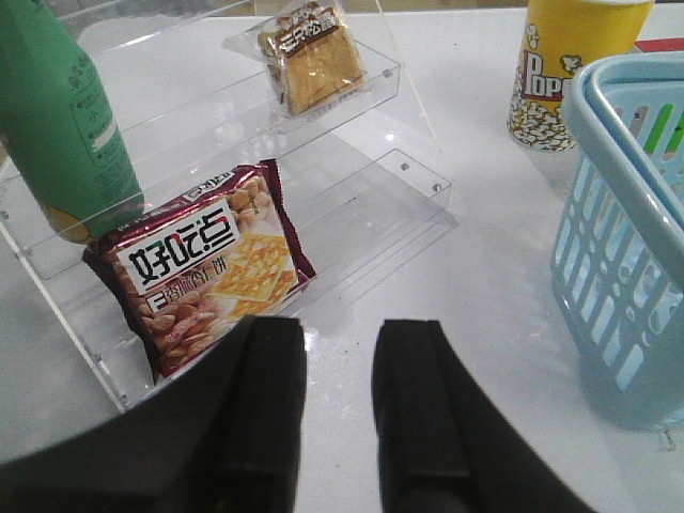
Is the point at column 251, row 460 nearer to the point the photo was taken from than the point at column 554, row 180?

yes

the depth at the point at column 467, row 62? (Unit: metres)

The depth at the point at column 467, row 62 is 0.734 meters.

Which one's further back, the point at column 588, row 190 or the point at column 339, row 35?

Of the point at column 588, row 190 and the point at column 339, row 35, the one farther from the camera is the point at column 339, row 35.

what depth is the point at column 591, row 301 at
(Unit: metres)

The point at column 591, row 301 is at a depth of 0.393 meters.

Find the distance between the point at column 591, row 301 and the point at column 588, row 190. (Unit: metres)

The real-world distance between the point at column 591, row 301 and the point at column 588, row 190 is approximately 0.084 meters.

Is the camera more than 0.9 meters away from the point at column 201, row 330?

no

